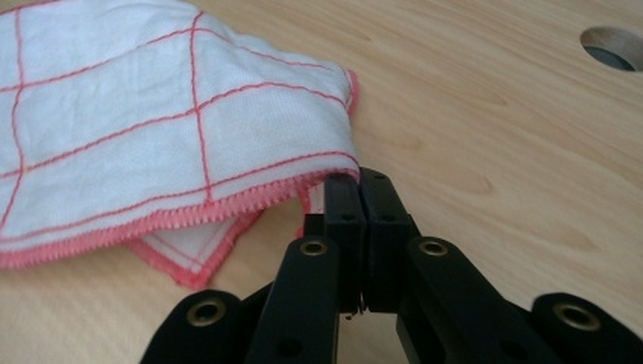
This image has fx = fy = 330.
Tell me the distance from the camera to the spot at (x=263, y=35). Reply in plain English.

Roughly 9.0 inches from the viewpoint.

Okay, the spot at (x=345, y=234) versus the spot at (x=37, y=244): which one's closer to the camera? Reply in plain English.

The spot at (x=345, y=234) is the nearer one.

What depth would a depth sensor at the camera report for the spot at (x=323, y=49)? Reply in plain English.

About 8.8 inches.

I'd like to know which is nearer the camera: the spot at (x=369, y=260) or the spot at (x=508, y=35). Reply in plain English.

the spot at (x=369, y=260)

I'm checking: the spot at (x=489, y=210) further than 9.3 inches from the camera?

no

